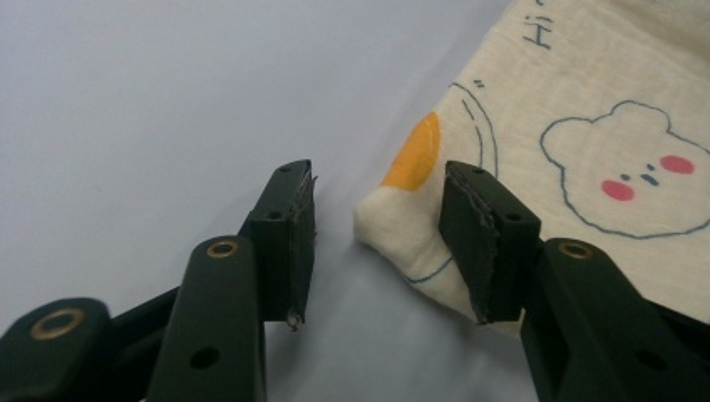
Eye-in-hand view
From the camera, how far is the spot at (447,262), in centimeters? Approx. 9.4 centimeters.
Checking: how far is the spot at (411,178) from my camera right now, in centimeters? Approx. 10.2 centimeters.
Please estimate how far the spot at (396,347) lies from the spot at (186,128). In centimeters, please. Approx. 9.9 centimeters.
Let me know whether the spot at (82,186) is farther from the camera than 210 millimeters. No.
